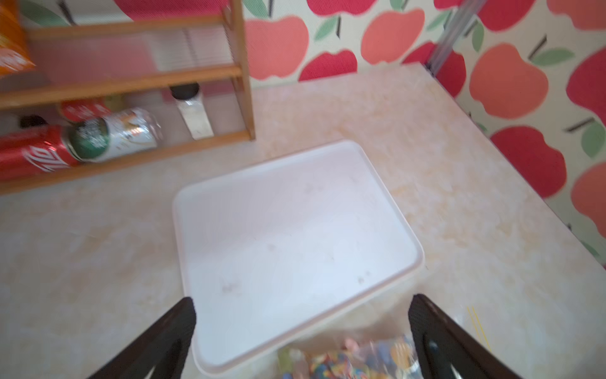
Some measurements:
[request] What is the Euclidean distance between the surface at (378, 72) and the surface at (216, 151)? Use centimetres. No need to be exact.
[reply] 50 centimetres
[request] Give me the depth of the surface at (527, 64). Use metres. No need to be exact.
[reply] 0.49 metres
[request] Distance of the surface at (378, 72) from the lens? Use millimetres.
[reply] 610 millimetres
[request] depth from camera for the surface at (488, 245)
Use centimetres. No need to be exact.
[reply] 40 centimetres
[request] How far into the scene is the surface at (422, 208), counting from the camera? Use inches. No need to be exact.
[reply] 17 inches
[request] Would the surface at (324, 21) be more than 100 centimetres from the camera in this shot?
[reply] No
